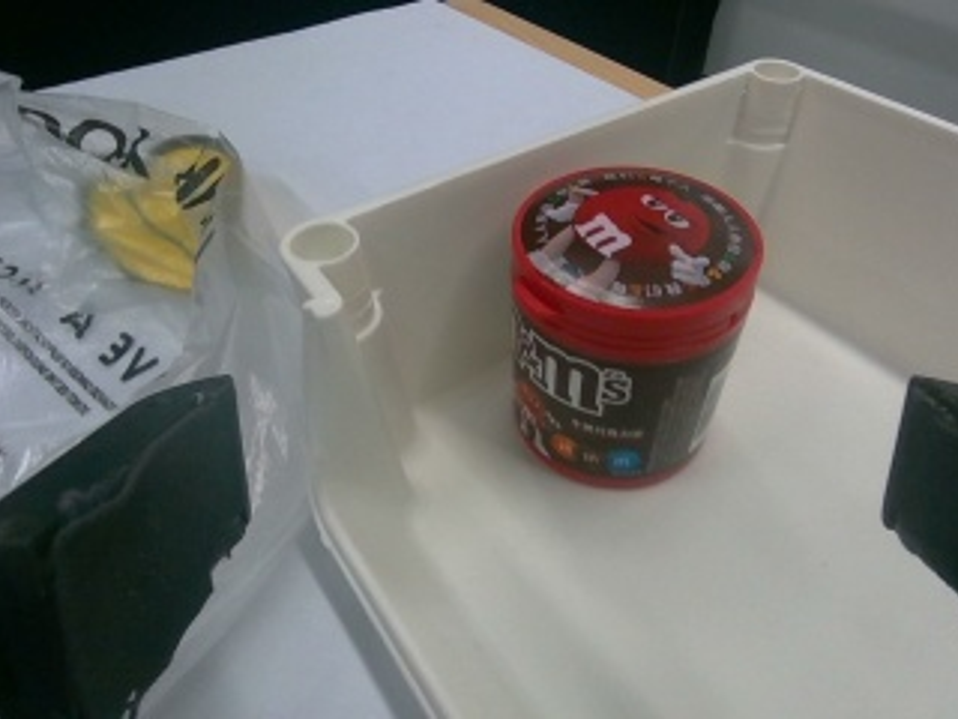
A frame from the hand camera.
1. What gripper opening do I need for the candy tub at pixel (630, 322) (centimeters)? Format: JSON
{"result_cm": 5.6}
2. Looking at this photo, what's the depth of the candy tub at pixel (630, 322) (centimeters)? Format: JSON
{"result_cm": 14.8}
3. Depth estimate for the white bin at pixel (833, 600), please. I need it in centimeters. Format: JSON
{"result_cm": 17.5}
4. how big is the candy tub at pixel (630, 322) lengthwise
I need it in centimeters. Format: JSON
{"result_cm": 9.2}
